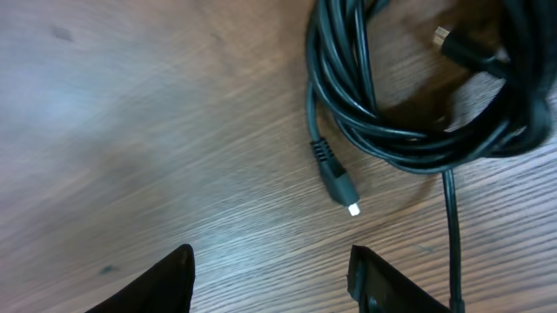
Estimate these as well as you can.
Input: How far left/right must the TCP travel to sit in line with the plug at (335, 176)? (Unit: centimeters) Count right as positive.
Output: 3.4
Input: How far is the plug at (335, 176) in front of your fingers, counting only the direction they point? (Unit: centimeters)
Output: 7.0
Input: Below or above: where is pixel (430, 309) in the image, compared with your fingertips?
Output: below
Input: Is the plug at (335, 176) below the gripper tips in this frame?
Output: no
